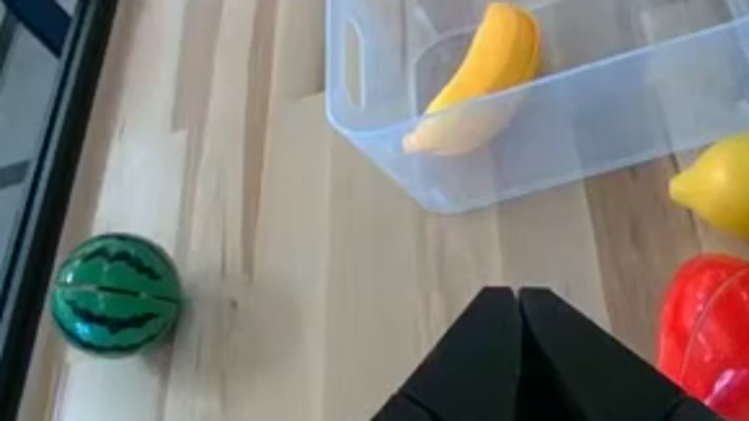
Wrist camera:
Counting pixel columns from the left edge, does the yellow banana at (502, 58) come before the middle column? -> No
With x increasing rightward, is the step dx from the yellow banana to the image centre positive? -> No
